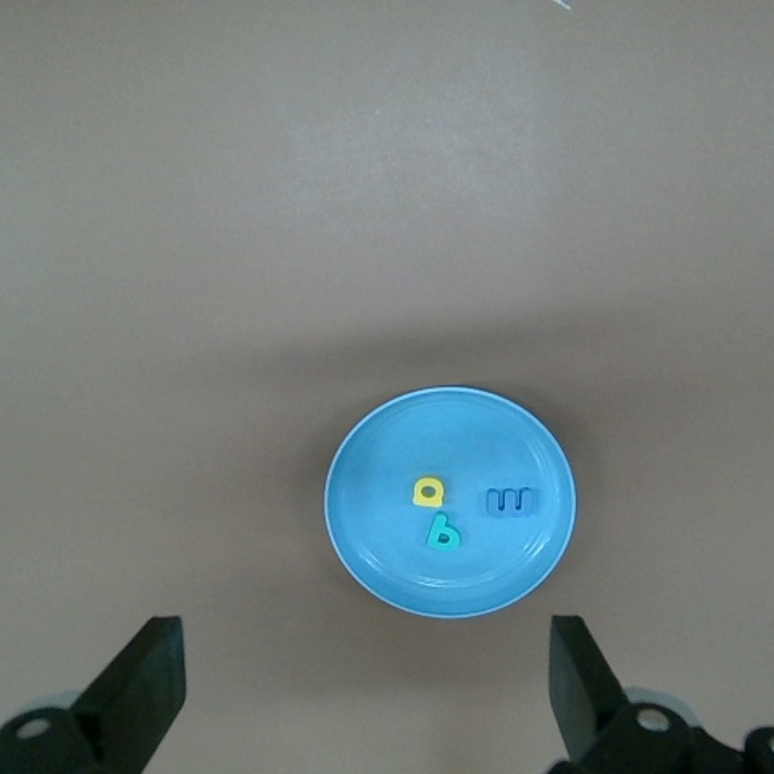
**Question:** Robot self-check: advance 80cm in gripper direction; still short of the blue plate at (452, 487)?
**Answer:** No

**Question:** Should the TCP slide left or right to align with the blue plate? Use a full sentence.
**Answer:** The side of the gripper that the blue plate is on is the right.

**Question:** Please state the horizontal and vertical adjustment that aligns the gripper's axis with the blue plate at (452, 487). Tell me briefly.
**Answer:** Move 4.6cm right and 4.4cm down.

